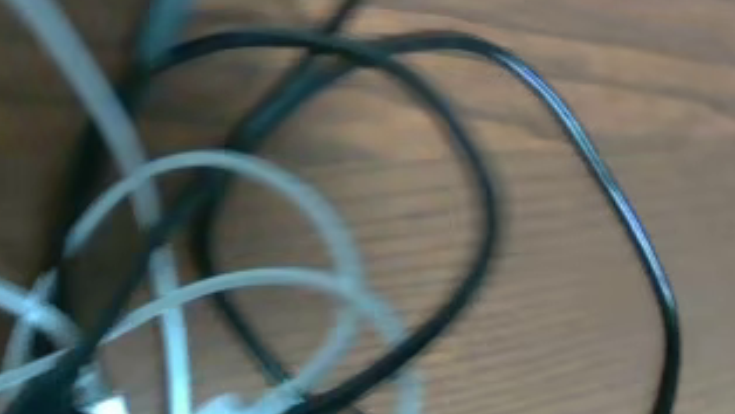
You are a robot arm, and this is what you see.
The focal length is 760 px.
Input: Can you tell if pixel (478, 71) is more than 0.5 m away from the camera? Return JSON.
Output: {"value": false}
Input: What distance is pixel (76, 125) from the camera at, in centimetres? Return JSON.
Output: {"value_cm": 17.7}
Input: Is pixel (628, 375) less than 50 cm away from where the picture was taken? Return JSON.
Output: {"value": true}
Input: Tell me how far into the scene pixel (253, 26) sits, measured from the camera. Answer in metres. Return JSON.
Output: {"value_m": 0.204}
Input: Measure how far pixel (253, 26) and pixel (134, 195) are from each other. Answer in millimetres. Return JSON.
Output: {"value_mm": 56}
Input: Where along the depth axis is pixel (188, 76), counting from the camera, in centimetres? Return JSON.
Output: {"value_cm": 19.3}
